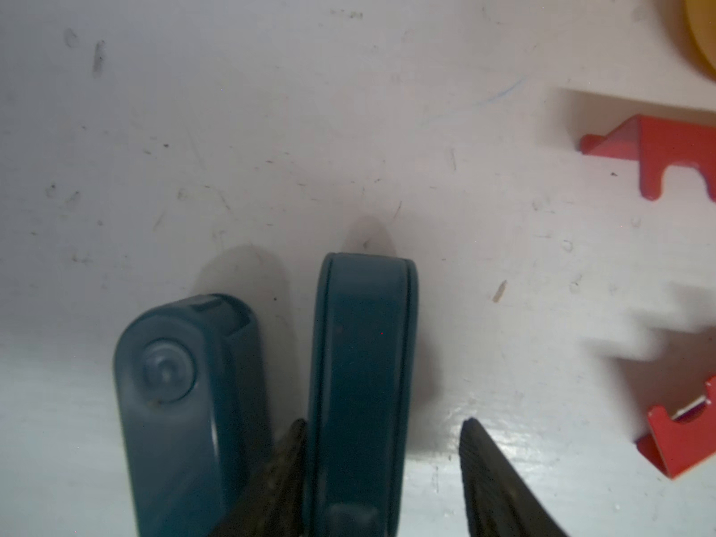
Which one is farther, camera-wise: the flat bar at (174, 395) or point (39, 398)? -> point (39, 398)
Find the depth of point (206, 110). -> 0.11 meters
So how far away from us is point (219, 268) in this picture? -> 0.11 meters
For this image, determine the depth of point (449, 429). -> 0.11 meters
